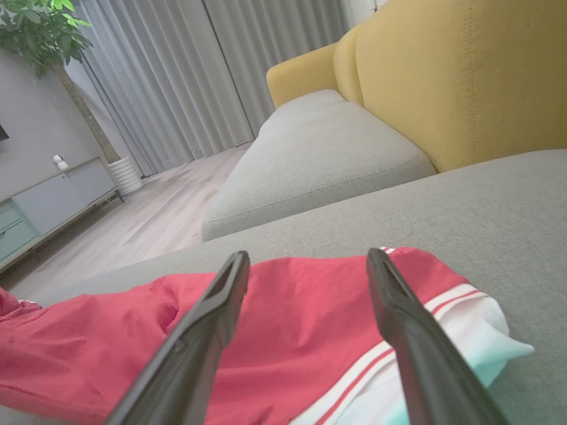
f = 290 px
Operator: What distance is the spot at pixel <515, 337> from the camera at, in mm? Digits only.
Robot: 161
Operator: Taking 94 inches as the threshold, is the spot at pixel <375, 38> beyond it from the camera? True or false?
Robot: False
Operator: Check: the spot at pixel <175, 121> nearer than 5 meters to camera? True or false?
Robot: True
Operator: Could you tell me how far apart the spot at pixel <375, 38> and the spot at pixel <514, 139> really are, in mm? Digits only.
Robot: 664
